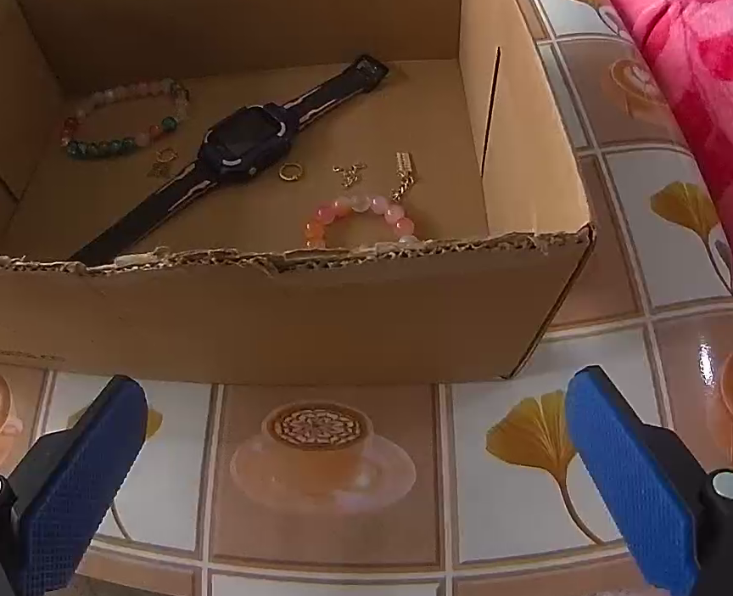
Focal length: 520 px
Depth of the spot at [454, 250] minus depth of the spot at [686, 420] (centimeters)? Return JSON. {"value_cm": -7.3}
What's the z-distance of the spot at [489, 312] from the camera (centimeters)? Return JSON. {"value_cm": 15.1}
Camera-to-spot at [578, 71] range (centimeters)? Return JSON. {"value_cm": 28.9}
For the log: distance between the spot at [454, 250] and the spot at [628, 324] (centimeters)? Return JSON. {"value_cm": 14.2}
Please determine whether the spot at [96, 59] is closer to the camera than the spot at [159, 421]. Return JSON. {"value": false}
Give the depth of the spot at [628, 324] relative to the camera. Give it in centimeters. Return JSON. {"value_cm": 21.9}
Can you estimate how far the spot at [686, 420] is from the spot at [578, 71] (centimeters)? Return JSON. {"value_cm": 21.9}
